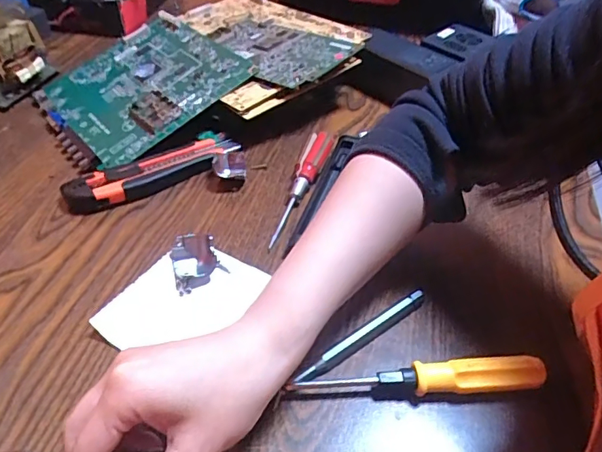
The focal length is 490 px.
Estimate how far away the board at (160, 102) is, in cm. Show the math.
Edges: (98, 168), (248, 60)
Physical size ≈ 20.2 cm
Apparent size = √((248 − 98)² + (168 − 60)²) = 185 px
Distance from the camera = focal length × physical size ÷ apparent size = 490 × 20.2 ÷ 185 = 53.5 cm
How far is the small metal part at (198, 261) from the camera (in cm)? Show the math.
Edges: (181, 235), (204, 285)
Physical size ≈ 4.1 cm
Apparent size = √((204 − 181)² + (285 − 235)²) = 55 px
Distance from the camera = focal length × physical size ÷ apparent size = 490 × 4.1 ÷ 55 = 36.5 cm
